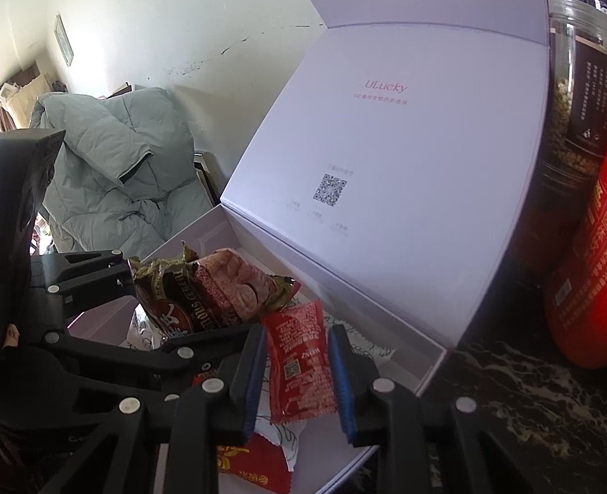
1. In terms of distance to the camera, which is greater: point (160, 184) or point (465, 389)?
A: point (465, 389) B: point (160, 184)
B
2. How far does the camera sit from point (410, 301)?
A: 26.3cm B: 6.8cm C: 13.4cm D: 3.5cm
C
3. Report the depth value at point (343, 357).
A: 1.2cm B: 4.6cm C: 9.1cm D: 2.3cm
C
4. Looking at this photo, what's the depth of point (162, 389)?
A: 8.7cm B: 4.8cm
A
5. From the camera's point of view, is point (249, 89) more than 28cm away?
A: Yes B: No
A
